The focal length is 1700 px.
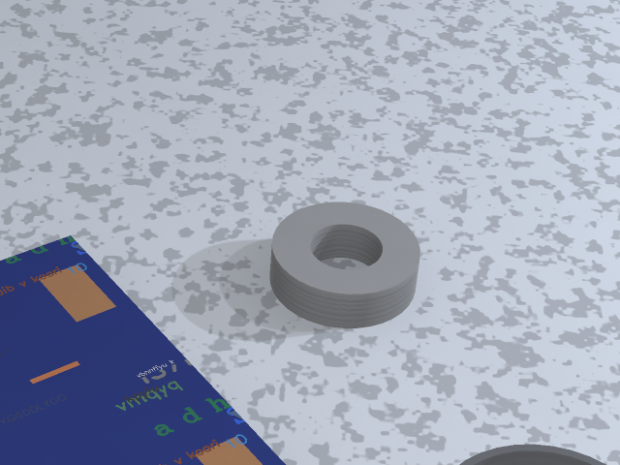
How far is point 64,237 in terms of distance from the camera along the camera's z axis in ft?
2.418

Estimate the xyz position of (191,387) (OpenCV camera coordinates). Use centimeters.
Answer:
(-4.7, 6.1, 66.8)

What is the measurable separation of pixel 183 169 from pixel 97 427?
19.6 centimetres

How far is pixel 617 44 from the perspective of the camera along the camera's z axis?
931 mm

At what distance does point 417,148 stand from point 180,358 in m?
0.210

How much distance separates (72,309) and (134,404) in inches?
2.44

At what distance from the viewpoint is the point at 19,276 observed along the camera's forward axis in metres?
0.714

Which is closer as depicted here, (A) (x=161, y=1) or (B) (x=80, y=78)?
(B) (x=80, y=78)

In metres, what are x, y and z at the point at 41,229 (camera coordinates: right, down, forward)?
(-0.121, -0.002, 0.768)

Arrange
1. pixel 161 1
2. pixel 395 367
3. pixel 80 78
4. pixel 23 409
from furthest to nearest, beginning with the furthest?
pixel 161 1 > pixel 80 78 > pixel 395 367 > pixel 23 409

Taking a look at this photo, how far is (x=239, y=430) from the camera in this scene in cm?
65.1

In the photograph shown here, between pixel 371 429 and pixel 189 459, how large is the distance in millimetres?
82

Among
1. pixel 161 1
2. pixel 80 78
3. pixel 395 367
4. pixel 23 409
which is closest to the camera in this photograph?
pixel 23 409

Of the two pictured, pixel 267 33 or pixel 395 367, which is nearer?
pixel 395 367

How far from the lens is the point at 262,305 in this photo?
0.736 meters

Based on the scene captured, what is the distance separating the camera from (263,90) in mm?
870

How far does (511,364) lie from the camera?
2.351ft

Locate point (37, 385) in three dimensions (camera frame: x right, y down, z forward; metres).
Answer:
(-0.106, 0.059, 0.663)

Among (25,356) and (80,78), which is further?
(80,78)

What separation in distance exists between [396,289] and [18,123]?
223 mm

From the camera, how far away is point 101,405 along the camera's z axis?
0.657 meters

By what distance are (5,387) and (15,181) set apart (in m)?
0.159

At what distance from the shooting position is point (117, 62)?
88.2 centimetres
